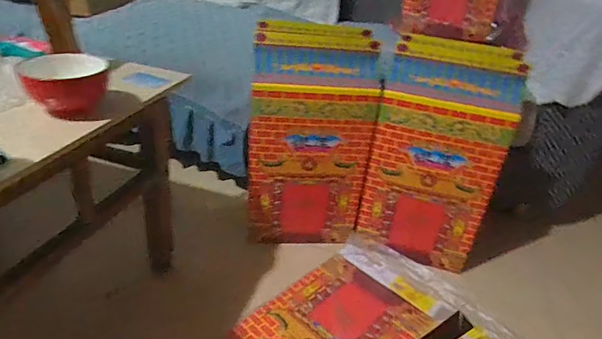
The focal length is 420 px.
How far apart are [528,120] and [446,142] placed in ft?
1.481

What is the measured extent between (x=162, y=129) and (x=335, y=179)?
47.2 centimetres

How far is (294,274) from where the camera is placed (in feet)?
3.850

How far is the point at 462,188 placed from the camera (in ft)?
3.568

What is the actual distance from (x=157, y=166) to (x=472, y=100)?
750mm

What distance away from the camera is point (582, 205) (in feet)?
4.525

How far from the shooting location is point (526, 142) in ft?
4.505

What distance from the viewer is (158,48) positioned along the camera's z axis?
1349 mm

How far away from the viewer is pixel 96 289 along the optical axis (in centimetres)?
98.3

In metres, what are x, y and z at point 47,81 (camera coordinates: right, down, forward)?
(-0.400, -0.139, 0.669)

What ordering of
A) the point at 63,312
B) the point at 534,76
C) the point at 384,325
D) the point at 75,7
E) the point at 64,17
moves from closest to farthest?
the point at 64,17
the point at 63,312
the point at 384,325
the point at 534,76
the point at 75,7

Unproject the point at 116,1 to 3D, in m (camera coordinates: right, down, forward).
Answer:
(-0.777, -0.709, 1.785)

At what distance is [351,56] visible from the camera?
1.031 metres

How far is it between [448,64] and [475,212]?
0.395 m

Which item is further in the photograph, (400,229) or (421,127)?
(400,229)

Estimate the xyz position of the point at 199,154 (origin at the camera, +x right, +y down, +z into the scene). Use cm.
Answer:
(-34.7, -5.3, 144.6)

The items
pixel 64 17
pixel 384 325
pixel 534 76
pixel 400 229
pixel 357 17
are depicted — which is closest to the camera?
pixel 64 17

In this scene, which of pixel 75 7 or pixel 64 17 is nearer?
pixel 64 17

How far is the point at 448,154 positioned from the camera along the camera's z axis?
105.6 centimetres

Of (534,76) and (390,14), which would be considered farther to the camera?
(390,14)

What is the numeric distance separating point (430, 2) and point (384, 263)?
0.931 metres

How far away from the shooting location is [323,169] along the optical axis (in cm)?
114.5

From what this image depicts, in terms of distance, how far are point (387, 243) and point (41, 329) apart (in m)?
0.872
